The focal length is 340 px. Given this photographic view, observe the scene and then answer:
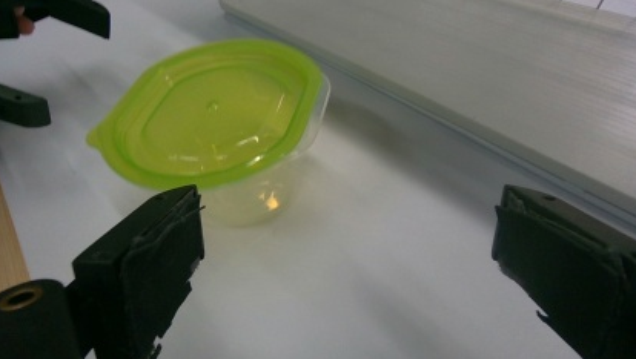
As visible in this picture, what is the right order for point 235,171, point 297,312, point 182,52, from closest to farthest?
point 235,171 → point 297,312 → point 182,52

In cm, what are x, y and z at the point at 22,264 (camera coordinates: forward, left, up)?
(19.3, 17.2, -5.0)

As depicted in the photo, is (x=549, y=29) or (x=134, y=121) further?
(x=549, y=29)

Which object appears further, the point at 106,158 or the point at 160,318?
the point at 106,158

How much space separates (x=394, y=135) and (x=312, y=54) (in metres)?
0.108

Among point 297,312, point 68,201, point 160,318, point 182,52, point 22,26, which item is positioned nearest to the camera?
point 160,318

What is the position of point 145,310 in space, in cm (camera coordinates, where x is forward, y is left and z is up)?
(6.4, 3.3, -2.5)

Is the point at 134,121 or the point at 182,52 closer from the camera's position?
the point at 134,121

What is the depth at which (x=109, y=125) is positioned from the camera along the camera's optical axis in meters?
0.159

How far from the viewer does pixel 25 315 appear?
0.172ft

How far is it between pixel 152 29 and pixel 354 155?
0.274 metres

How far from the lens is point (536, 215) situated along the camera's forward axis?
7.8 cm

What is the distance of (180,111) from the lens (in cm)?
17.0

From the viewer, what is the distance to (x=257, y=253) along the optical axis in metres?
0.179

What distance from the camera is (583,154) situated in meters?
0.171

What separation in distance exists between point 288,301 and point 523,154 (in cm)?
14.8

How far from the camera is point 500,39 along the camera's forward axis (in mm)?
237

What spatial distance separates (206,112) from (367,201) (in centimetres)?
9.9

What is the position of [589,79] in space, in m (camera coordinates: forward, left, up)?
(0.202, -0.166, 0.062)

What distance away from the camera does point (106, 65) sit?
314mm

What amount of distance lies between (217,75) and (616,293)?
18.1cm

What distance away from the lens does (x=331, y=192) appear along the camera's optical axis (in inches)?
7.73

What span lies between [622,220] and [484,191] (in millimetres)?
63
